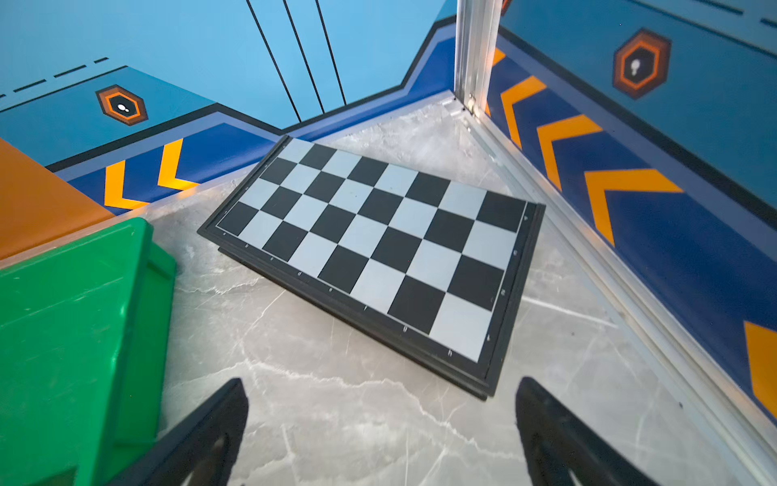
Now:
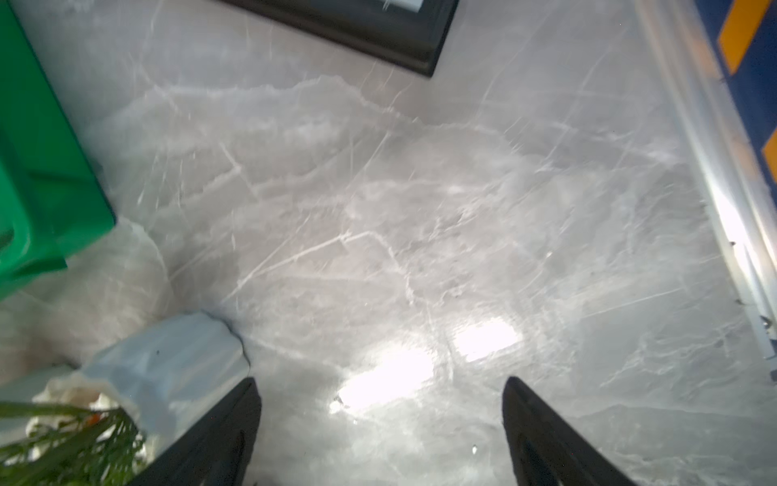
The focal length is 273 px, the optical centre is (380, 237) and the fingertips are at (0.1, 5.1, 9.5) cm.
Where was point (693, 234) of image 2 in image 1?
out of view
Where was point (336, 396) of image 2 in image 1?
out of view
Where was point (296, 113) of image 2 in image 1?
[358, 409]
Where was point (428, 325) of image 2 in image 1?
out of view
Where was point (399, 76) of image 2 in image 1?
[455, 392]
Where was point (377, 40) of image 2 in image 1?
[438, 364]
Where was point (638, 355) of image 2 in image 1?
out of view
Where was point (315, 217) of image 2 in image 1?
out of view
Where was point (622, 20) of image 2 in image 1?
[652, 380]
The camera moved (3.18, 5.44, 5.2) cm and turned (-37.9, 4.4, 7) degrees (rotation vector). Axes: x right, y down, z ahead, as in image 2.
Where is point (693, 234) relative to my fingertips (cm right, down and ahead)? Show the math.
Same point in image 1: out of view, so can't triangulate
Depth by eye ~ 17.5 cm
Right of the camera ~ 20.2 cm
Down from the camera ~ -0.1 cm
From the fingertips = (right, down, depth) - fingertips = (20.2, -0.1, 17.5) - (0.1, 5.1, 9.5) = (20.1, -5.2, 8.0) cm
Is that point where the fingertips would close? no
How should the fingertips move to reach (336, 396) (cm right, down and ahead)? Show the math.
Same point in image 1: out of view, so can't triangulate
Depth by eye ~ 21.6 cm
Right of the camera ~ -3.4 cm
Down from the camera ~ 11.7 cm
From the fingertips = (right, down, depth) - fingertips = (-3.4, 11.7, 21.6) - (0.1, 5.1, 9.5) = (-3.5, 6.6, 12.1) cm
Is that point where the fingertips would close? no
